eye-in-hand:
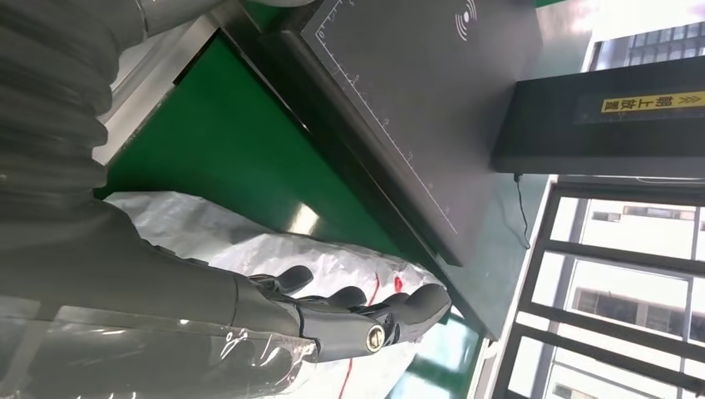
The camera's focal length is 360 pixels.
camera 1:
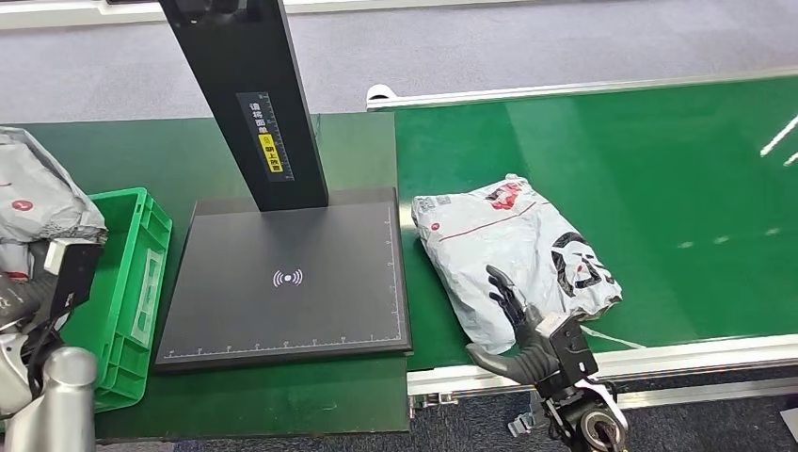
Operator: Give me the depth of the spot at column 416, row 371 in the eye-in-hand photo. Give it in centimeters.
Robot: approximately 55.5 centimeters
